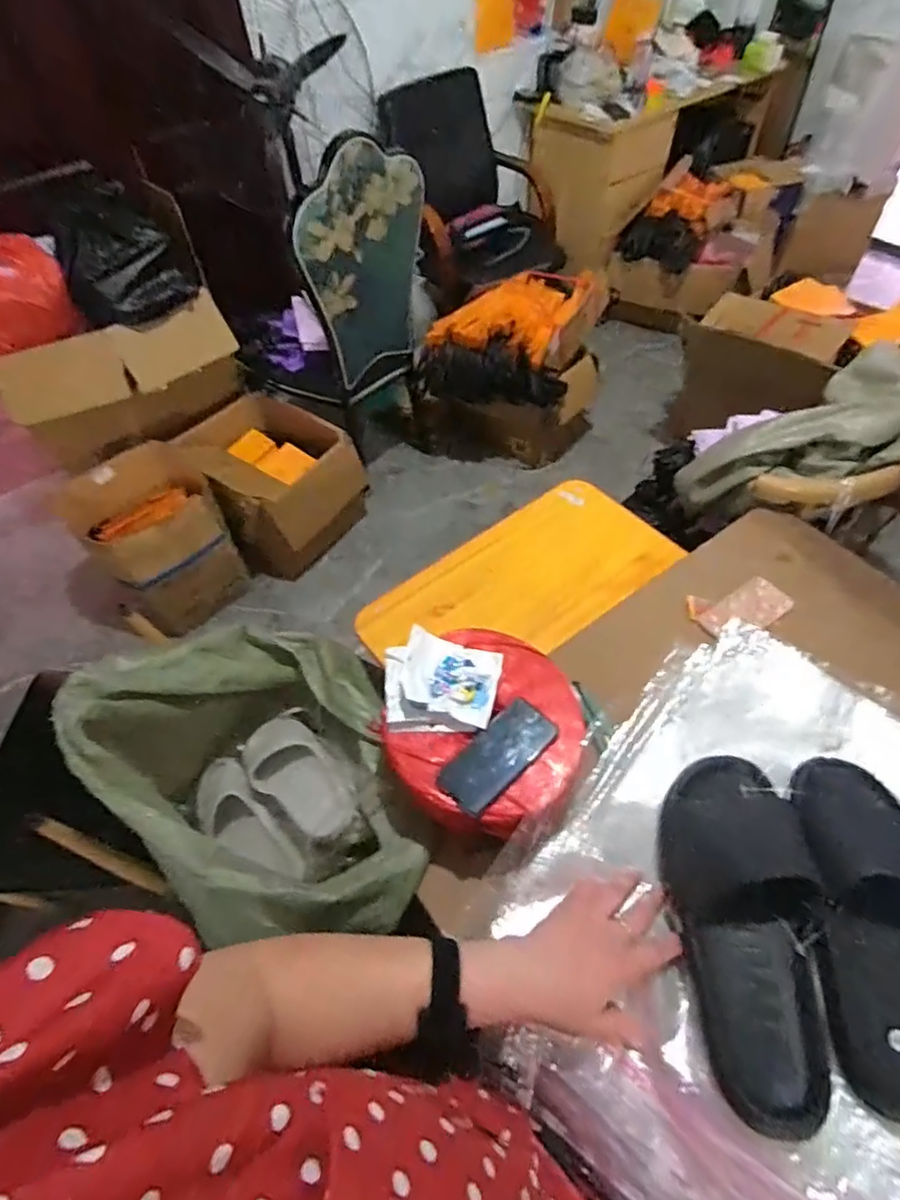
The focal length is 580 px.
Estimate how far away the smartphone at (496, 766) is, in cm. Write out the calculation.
Opposite edges: (452, 800), (541, 712)
Actual size across the view ≈ 16.2 cm
Size in the image = √((541 - 452)² + (800 - 712)²) = 125 px
Depth = focal length · actual size / size in the image = 580 · 16.2 / 125 = 75.2 cm
